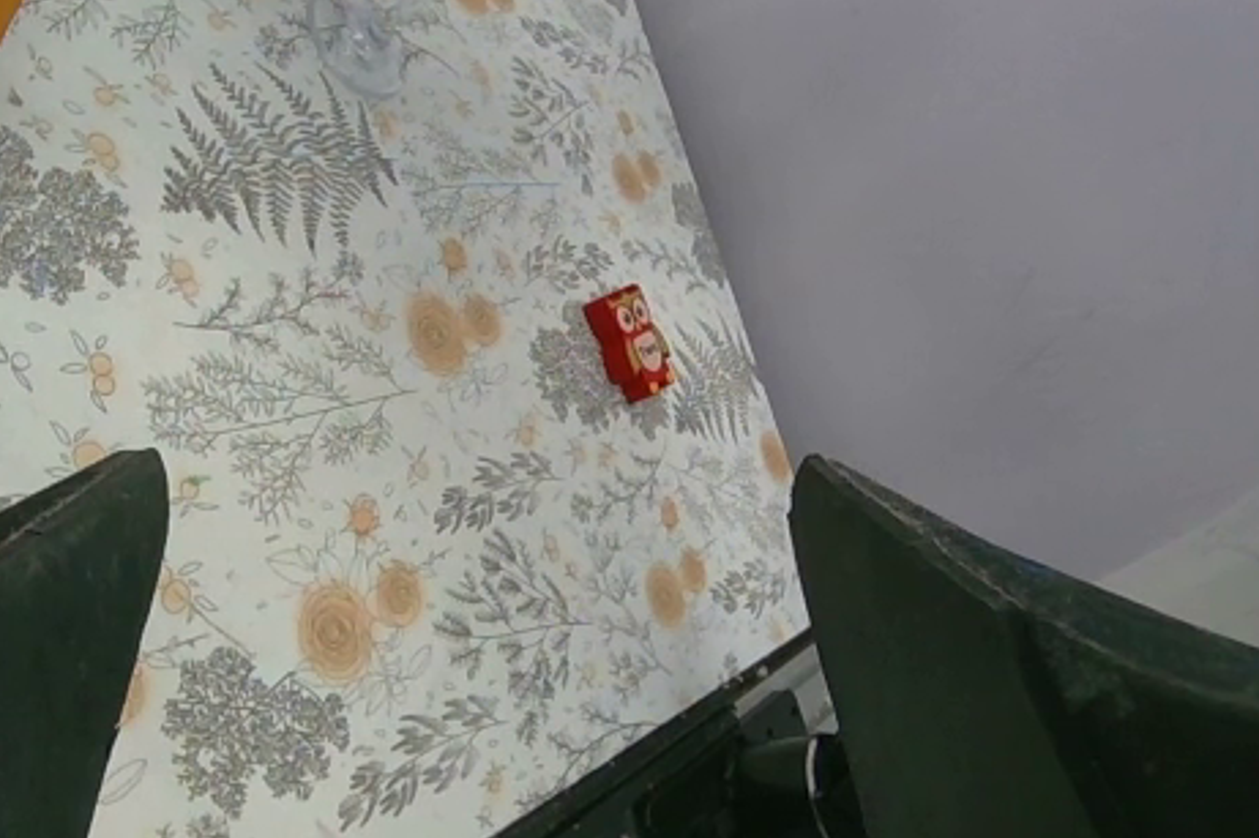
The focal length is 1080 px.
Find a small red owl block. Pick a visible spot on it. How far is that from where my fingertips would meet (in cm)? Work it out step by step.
Where the fingertips would meet: pixel (479, 481), depth ≈ 14.9 cm
Small red owl block: pixel (634, 353), depth ≈ 67.1 cm
Forward = object depth − fingertip depth = 67.1 − 14.9 = 52.2 cm
Right of the fingertips ≈ 9.2 cm
Down from the fingertips ≈ -1.7 cm
Distance = √(forward² + right² + down²) = √(52.2² + 9.2² + (-1.7)²) = 53.0 cm
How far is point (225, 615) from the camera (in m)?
0.411
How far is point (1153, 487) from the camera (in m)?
0.725
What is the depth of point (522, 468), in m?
0.579
